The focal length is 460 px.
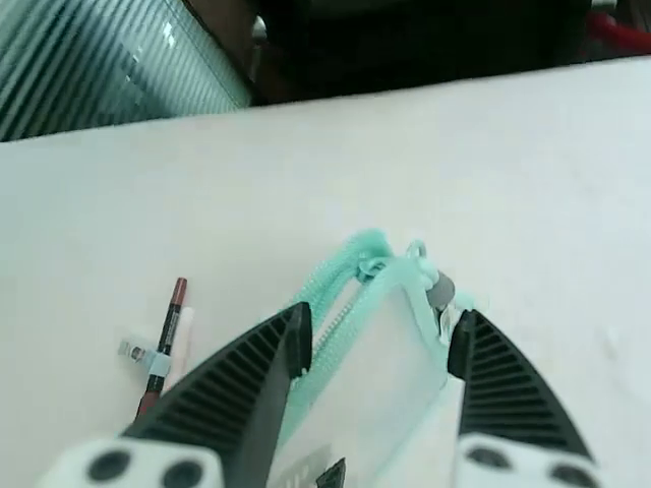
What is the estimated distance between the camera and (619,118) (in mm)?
355

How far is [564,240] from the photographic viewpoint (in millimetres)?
328

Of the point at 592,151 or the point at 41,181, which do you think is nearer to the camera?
the point at 592,151

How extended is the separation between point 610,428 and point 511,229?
0.143 meters

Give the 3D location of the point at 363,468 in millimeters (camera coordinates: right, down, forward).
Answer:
(19, 148, 304)

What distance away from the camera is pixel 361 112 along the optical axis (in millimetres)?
422

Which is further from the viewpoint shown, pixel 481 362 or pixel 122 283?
pixel 122 283

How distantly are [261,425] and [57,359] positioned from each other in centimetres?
39.0

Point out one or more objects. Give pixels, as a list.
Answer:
- zip slider [371, 266]

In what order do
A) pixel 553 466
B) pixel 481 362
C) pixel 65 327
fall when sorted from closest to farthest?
1. pixel 553 466
2. pixel 481 362
3. pixel 65 327

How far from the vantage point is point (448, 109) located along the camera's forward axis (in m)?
0.399

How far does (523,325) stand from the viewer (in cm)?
31.3

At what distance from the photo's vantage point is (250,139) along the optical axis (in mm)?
445

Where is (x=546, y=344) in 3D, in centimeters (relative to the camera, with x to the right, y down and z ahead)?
(14.0, 6.6, 30.5)

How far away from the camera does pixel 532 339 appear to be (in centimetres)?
30.8

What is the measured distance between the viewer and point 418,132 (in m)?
0.398

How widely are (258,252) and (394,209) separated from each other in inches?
4.74

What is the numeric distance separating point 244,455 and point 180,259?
0.349 meters
